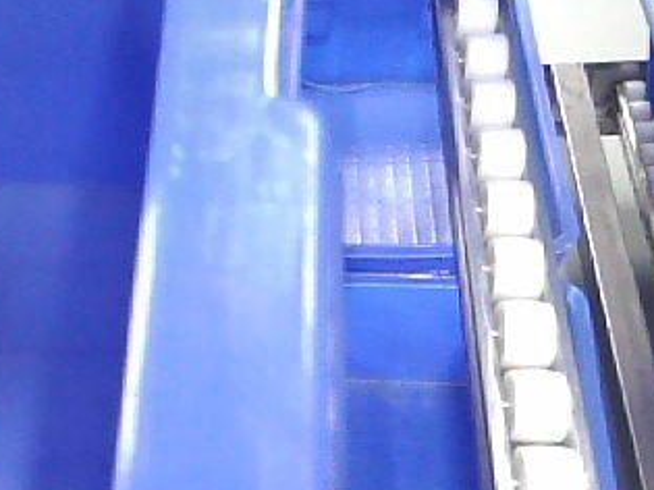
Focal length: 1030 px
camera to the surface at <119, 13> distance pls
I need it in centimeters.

About 26.3cm

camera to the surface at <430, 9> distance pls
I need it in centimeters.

About 59.7cm

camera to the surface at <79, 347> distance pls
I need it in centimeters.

About 29.5cm

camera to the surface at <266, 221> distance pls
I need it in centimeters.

About 11.9cm

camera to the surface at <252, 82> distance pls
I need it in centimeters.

About 13.4cm

